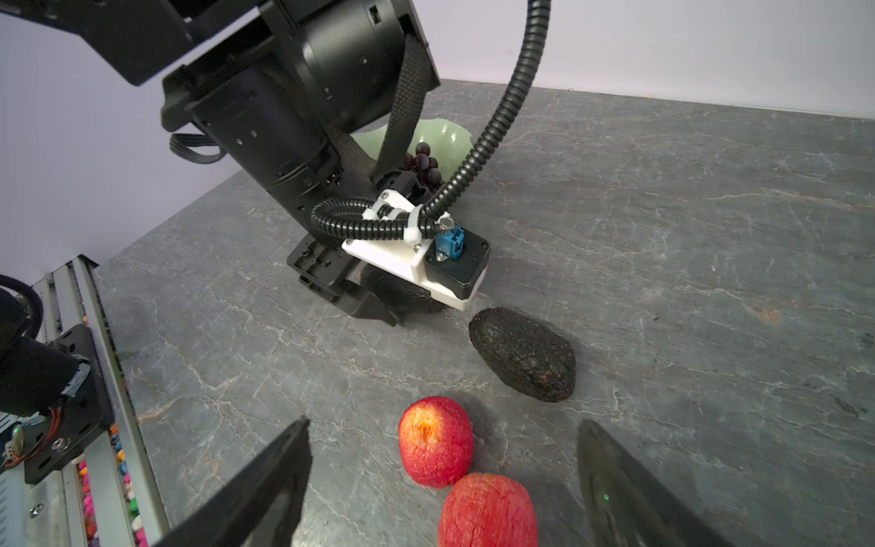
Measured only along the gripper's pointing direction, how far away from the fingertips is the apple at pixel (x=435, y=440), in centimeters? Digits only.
6.4

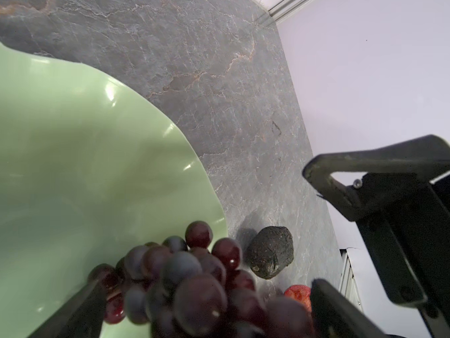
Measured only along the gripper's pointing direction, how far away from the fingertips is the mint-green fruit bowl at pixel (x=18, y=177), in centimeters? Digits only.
4.9

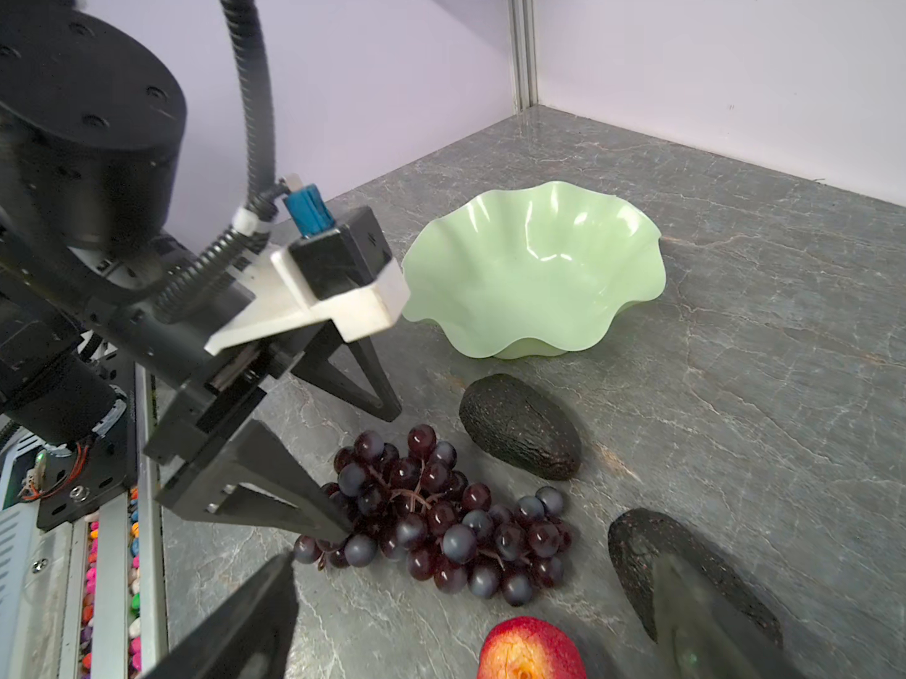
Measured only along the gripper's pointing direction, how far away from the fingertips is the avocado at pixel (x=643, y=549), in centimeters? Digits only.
8.1

